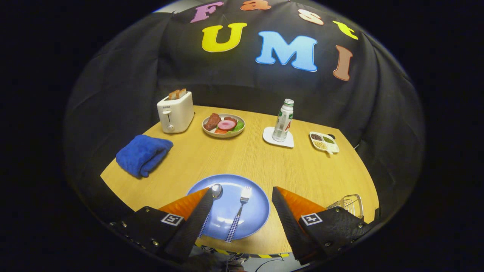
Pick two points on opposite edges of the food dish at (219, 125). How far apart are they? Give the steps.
Physical size ~ 20.3 cm
Edge pixels: (202, 124), (244, 127)
Size in pixels = sqrt((244 - 202)**2 + (127 - 124)**2) = 42 px
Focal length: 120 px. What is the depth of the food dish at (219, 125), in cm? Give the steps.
Distance = focal length * physical size / size in pixels = 120 * 20.3 / 42 = 58.0 cm
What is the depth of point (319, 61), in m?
0.437
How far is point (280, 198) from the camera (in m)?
0.116
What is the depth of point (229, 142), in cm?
48.5
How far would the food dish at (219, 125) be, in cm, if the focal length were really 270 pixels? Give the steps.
Distance = focal length * physical size / size in pixels = 270 * 20.3 / 42 = 130.5 cm
